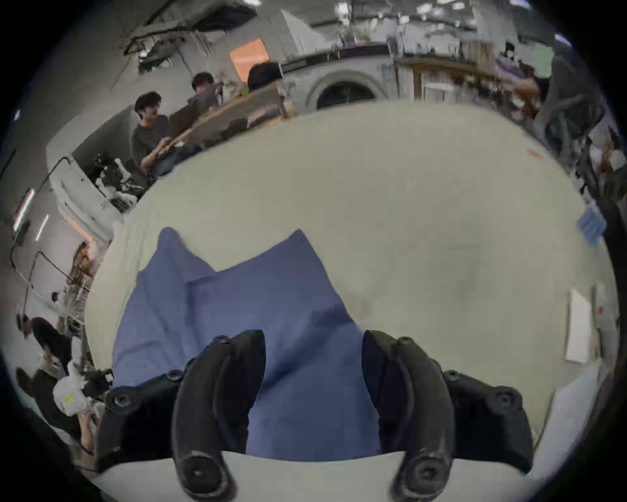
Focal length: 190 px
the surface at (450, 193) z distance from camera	0.201 m.
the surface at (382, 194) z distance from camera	0.233 m.
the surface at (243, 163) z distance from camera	0.465 m.
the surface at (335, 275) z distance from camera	0.186 m.
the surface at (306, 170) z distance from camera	0.327 m.
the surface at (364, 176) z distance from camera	0.267 m.
